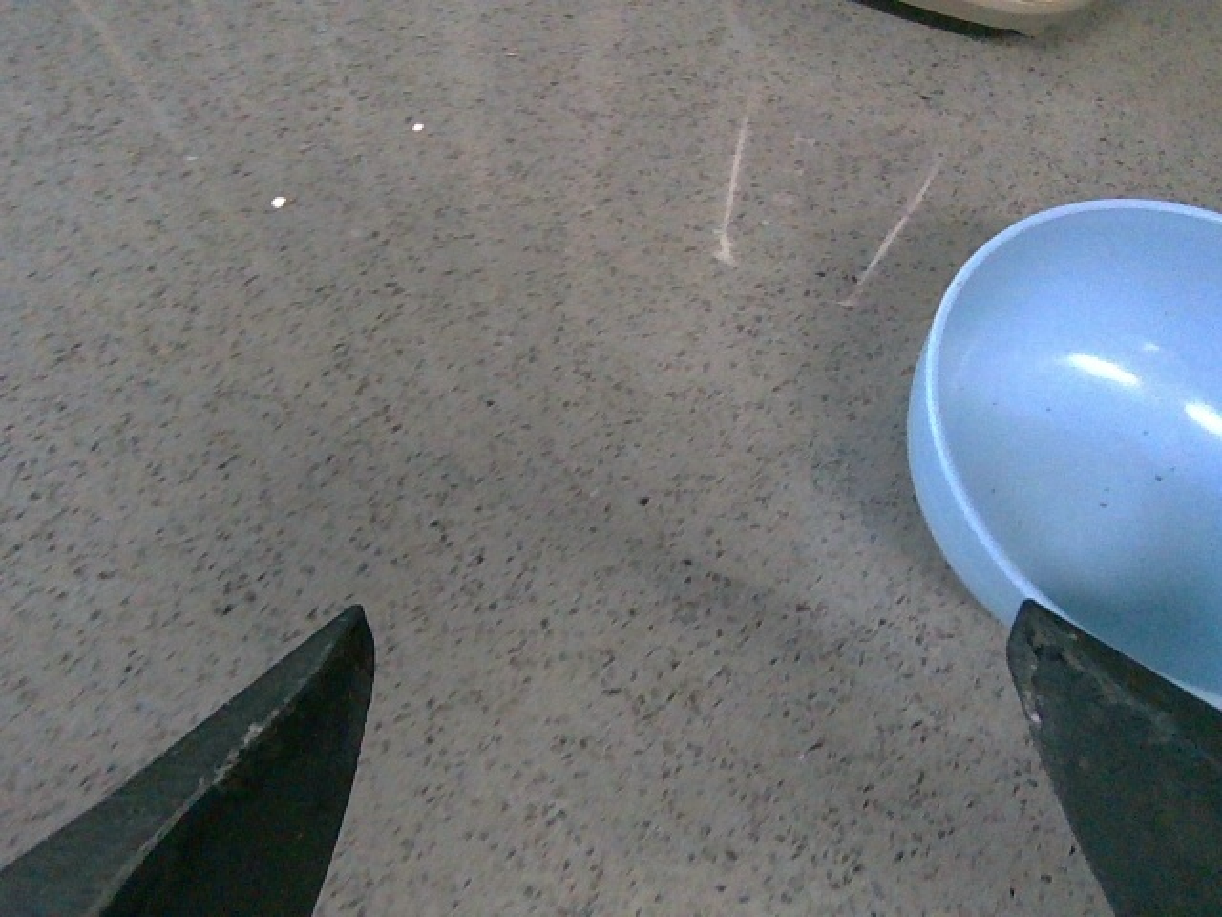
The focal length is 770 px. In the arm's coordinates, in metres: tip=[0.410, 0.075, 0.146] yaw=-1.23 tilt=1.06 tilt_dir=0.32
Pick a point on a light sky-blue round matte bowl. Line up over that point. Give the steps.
Light sky-blue round matte bowl: at (1066, 405)
Going straight down, the gripper lands at: (620, 768)
Gap right in the image ≈ 0.141 m
Gap up in the image ≈ 0.108 m
Image right, in the arm's axes = (cos(yaw), sin(yaw)) = (cos(-1.23), sin(-1.23)) = (0.334, -0.942)
Image up, in the arm's axes = (-sin(yaw), cos(yaw)) = (0.942, 0.334)
Move = gap right × image right + gap up × image up = 0.141 × (0.334, -0.942) + 0.108 × (0.942, 0.334) = (0.149, -0.097) m
Target = tip + move = (0.410, 0.075) + (0.149, -0.097) = (0.559, -0.022) m
Length of the move = √(0.149² + (-0.097)²) = 0.178 m
Lined up before moving (within 0.02 m)? 0.178 ≥ 0.02, so no
